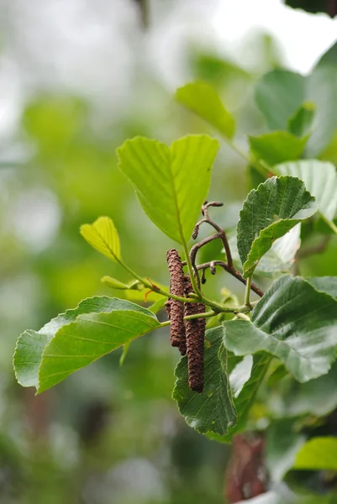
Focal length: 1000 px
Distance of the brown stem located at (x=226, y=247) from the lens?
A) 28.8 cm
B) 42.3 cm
B)
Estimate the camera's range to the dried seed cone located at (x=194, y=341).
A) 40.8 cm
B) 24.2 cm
A)
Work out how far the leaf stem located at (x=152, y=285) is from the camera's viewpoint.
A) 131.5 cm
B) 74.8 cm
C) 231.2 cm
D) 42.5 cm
D)
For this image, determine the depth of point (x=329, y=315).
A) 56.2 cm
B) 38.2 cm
B)
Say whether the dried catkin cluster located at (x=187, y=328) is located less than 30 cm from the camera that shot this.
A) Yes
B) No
B)
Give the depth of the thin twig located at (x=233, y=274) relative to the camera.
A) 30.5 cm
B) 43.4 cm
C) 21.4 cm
B)
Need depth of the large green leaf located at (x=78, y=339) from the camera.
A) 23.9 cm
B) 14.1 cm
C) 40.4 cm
C)
